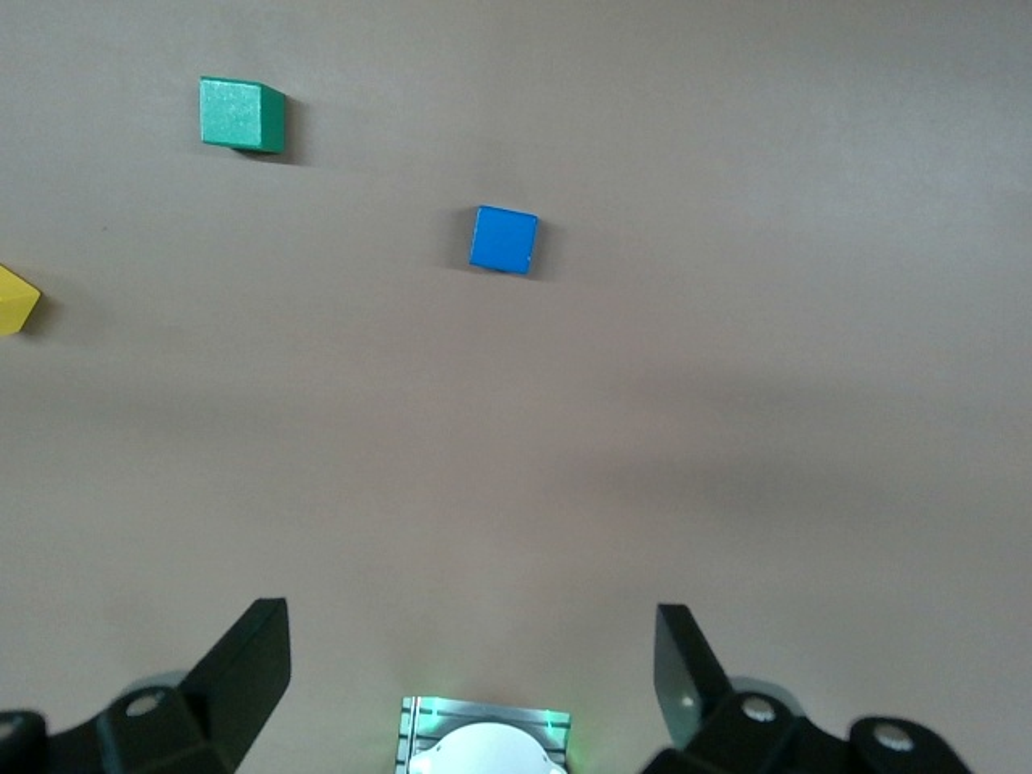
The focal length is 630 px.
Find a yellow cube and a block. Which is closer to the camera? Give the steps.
Yellow cube: pixel (20, 297), depth ~ 55.4 cm
Block: pixel (242, 112), depth ~ 49.0 cm
Comparison: 49.0 < 55.4
Answer: block
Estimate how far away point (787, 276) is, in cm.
58.4
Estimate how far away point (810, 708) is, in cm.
73.0
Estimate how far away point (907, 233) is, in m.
0.574
